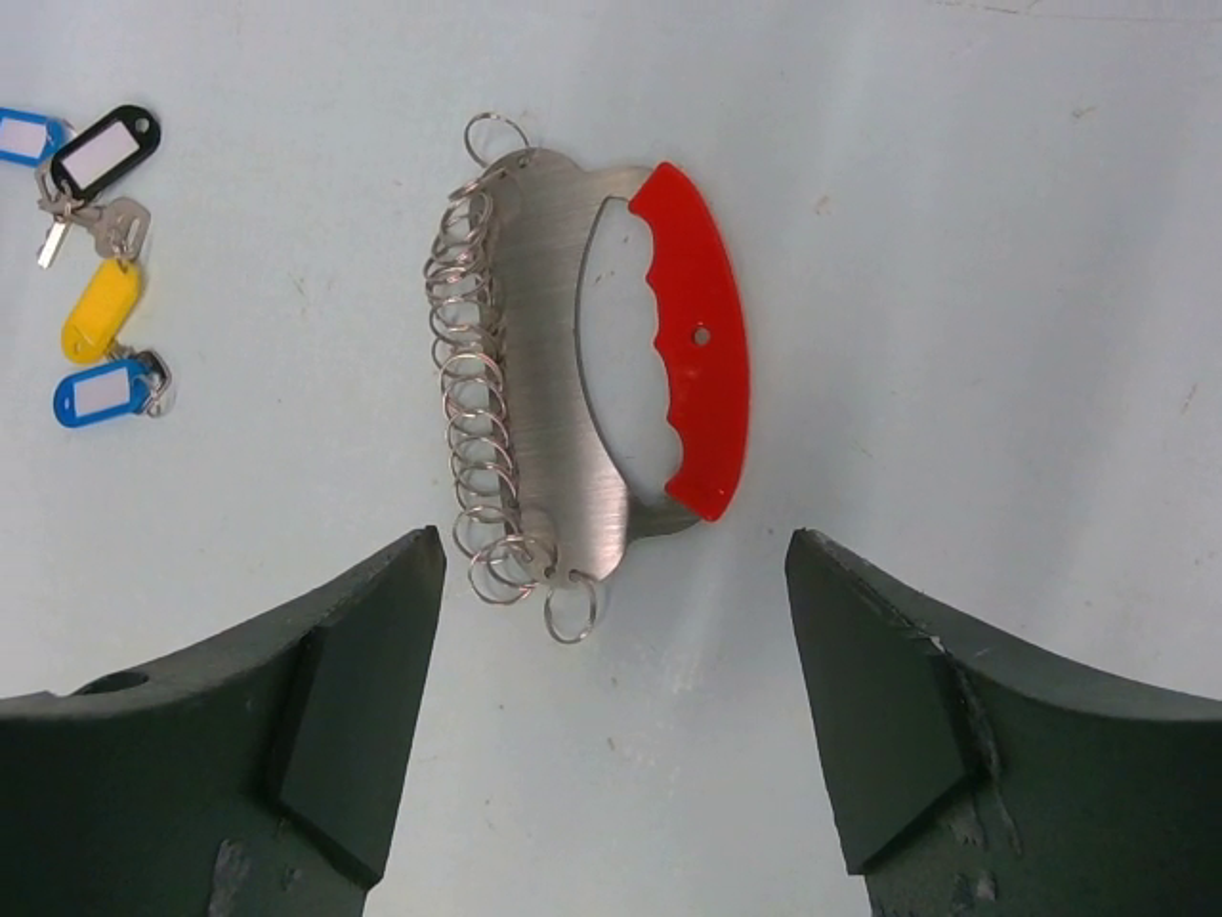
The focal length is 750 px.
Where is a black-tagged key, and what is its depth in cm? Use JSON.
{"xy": [125, 138], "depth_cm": 29.6}
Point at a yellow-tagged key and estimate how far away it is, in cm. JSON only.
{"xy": [107, 300], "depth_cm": 29.6}
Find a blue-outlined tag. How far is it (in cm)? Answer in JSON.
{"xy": [31, 138], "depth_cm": 31.0}
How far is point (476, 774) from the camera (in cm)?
25.6
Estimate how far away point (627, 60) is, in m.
0.252
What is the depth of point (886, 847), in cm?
9.6
